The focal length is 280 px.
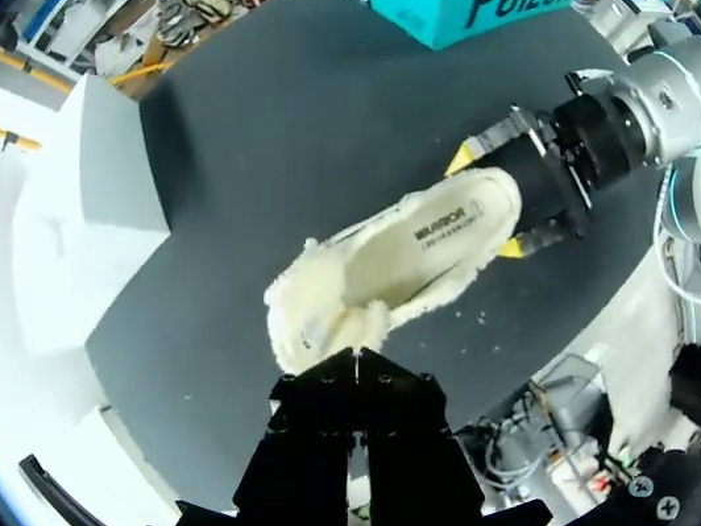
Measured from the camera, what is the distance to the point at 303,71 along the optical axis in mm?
286

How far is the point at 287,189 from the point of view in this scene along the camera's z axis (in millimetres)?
288

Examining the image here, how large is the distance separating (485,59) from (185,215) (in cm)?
43.4

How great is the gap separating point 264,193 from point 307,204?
0.05 m

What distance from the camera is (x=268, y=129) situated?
29.2 centimetres

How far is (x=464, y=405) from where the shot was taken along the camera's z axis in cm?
26.2

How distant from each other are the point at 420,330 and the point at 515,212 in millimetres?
146

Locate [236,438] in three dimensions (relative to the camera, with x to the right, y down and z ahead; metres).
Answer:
(-0.153, 0.237, 0.298)

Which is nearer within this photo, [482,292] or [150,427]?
[482,292]

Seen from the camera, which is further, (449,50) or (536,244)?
(449,50)

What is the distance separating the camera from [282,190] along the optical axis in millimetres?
289

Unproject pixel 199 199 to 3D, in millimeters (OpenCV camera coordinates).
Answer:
(-187, -76, 303)

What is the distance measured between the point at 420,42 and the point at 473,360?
386 millimetres

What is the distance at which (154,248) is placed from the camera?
1.003 ft

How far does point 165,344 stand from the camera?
1.019 ft

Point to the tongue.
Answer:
[323,324]

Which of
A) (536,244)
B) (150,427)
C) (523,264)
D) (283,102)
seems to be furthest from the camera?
(150,427)

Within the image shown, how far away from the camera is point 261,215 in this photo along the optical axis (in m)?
0.29
